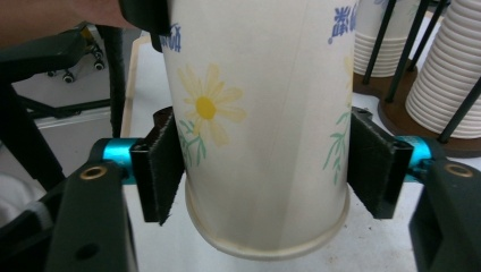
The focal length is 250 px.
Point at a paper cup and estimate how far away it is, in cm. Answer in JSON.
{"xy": [259, 57], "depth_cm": 6.5}
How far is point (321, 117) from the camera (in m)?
0.075
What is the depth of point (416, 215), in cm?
7.6
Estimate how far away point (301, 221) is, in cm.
8.4
